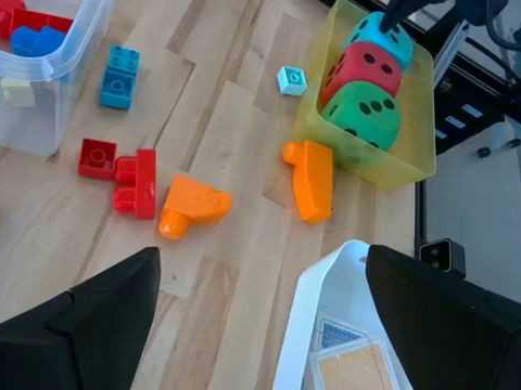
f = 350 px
**To nest the orange block at 199,204 onto the green die at 363,109, which horizontal direction must the orange block at 199,204 move as the camera sees it: right or left?**
right

**If the camera were pointing due north, would the red block at 136,168 be west or east of the green die at 363,109?**
west

